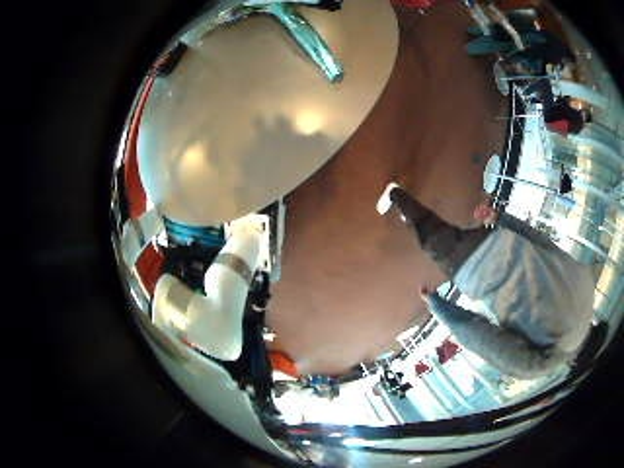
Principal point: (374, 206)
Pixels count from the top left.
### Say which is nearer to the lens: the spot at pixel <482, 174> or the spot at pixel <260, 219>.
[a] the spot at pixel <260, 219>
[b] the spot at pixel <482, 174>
[a]

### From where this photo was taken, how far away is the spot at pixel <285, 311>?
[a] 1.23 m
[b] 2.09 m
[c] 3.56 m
[a]

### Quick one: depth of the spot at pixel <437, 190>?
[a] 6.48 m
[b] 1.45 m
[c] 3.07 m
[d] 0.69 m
[b]

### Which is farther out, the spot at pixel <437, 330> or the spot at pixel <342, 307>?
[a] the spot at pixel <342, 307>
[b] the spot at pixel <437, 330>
[b]

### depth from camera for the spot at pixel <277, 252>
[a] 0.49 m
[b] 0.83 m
[b]

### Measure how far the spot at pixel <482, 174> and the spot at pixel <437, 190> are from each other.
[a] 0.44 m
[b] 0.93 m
[b]

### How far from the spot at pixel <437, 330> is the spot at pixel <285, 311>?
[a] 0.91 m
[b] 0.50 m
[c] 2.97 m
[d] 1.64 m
[c]

